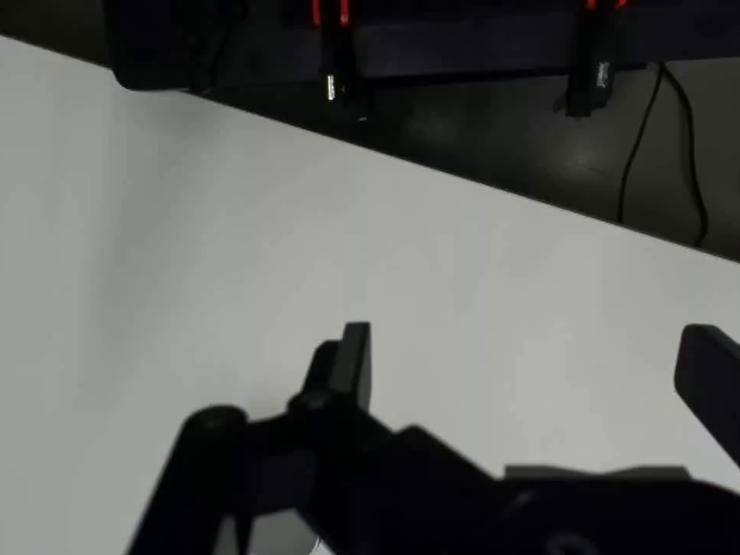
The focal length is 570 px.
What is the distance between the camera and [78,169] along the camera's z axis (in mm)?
579

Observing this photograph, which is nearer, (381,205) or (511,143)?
(381,205)

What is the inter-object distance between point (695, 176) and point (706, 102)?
0.143m

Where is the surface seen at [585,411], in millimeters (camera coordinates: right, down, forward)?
(205, 127, 522)

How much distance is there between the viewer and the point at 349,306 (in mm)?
549

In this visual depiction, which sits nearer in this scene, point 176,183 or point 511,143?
point 176,183

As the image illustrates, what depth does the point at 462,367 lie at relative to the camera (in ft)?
1.768

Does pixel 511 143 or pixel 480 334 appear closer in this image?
pixel 480 334

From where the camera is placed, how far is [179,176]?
558 mm

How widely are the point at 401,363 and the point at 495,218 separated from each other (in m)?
0.168

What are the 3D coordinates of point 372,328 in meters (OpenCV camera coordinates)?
(0.003, 0.050, 0.550)

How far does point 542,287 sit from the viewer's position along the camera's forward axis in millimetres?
504

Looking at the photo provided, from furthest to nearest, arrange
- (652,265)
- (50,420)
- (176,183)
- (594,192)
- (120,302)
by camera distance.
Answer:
1. (594,192)
2. (50,420)
3. (120,302)
4. (176,183)
5. (652,265)

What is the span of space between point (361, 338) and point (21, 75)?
0.575 m

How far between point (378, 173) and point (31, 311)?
1.329 feet

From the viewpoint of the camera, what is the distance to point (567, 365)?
515mm

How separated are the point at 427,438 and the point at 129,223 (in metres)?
0.549

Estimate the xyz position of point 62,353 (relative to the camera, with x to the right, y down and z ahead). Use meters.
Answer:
(-0.327, 0.082, 0.637)

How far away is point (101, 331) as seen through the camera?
61.9 cm

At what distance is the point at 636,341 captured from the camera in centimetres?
49.6

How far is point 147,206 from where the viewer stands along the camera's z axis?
1.876ft

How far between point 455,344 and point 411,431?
44.3 centimetres

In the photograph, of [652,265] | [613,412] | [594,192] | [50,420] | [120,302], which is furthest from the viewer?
[594,192]
